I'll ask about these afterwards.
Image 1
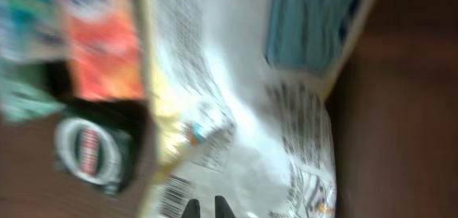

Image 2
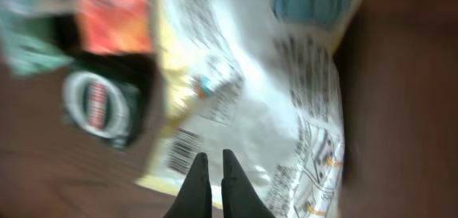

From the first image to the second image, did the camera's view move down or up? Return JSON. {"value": "down"}
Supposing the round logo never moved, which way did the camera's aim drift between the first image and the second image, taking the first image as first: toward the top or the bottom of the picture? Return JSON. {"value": "the bottom"}
